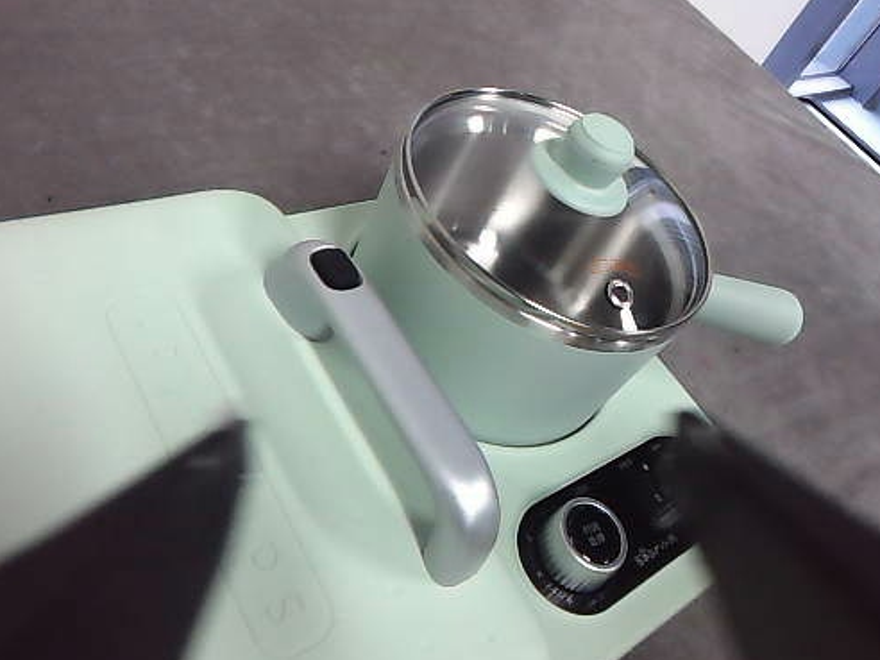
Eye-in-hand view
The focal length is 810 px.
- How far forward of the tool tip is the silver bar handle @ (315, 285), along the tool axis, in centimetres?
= 18.5
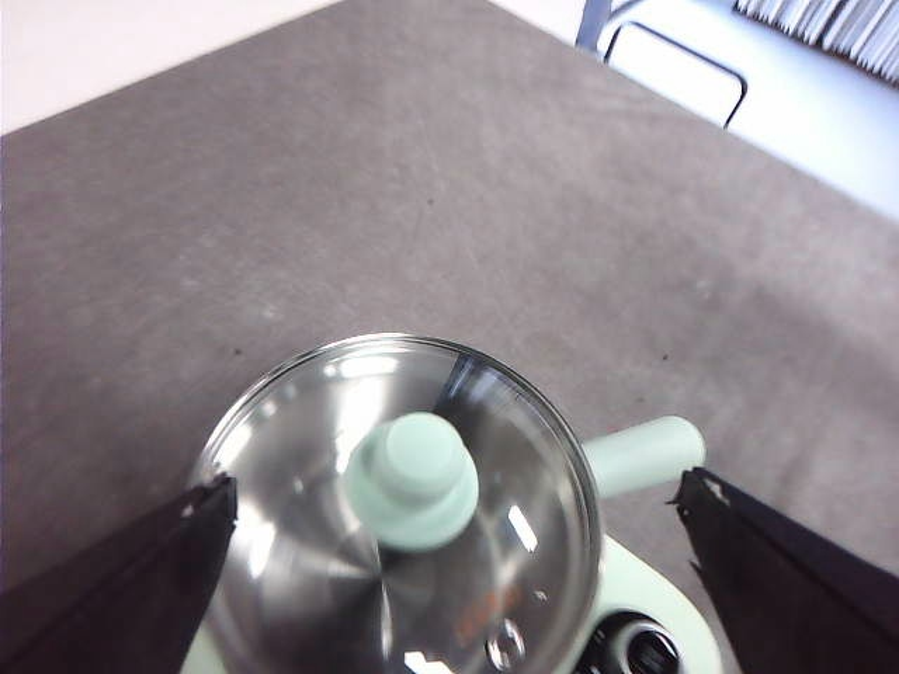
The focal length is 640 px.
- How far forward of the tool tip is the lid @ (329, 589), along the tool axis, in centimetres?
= 7.8
